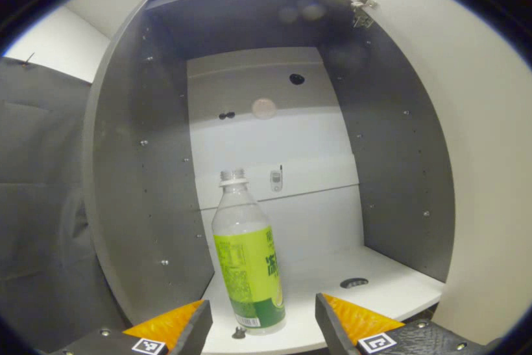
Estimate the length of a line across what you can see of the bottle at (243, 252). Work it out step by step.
True size ≈ 5.7 cm
Opposite edges: (219, 258), (274, 245)
Size in pixels = √((274 − 219)² + (258 − 245)²) = 57 px
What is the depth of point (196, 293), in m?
0.311
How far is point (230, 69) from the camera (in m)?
0.454
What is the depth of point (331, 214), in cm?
45.6
